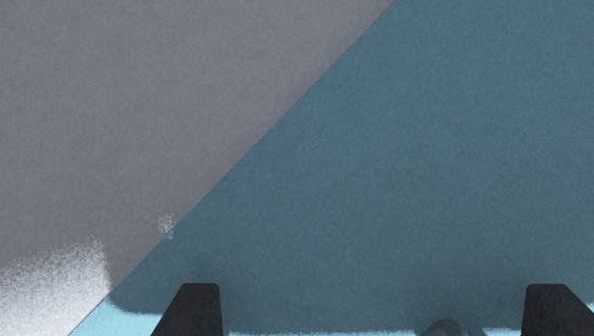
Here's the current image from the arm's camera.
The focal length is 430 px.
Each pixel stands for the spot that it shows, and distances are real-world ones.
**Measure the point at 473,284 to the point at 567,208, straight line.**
Roughly 3.0 cm

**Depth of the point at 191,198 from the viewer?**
Roughly 11.0 cm

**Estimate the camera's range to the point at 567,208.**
Roughly 10.6 cm

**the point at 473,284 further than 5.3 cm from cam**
Yes

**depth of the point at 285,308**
Roughly 11.5 cm

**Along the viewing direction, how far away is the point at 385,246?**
Roughly 11.0 cm

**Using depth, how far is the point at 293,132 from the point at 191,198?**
Roughly 3.1 cm

